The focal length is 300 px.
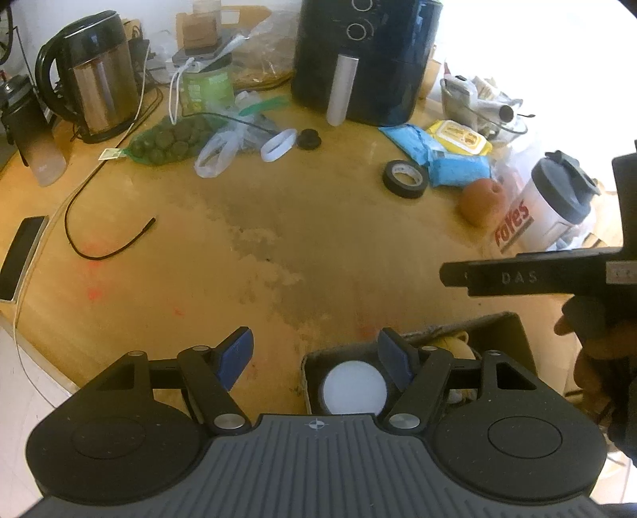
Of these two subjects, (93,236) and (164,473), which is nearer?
(164,473)

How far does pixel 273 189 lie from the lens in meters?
0.409

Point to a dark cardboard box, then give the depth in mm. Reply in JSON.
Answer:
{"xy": [514, 339], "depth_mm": 259}

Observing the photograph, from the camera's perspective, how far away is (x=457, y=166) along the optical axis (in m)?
0.441

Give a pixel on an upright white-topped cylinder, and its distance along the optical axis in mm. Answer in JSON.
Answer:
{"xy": [354, 393], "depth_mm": 218}

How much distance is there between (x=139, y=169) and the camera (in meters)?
0.408

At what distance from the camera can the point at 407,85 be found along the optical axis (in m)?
0.456

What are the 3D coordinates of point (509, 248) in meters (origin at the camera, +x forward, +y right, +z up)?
(0.336, 0.260, 0.024)

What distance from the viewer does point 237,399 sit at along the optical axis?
0.870 feet

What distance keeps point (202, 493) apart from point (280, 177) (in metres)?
0.421

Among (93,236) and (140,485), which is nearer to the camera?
(140,485)

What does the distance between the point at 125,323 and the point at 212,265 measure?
0.420 feet

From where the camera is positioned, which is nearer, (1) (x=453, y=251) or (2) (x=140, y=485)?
(2) (x=140, y=485)

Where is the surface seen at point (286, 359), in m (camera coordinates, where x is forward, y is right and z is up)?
(0.292, -0.031, -0.095)

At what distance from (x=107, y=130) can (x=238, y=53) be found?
1.129 ft

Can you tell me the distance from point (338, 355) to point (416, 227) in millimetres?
245

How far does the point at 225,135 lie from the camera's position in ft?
1.382

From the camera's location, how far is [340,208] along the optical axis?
40.4cm

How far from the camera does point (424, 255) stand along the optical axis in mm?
380
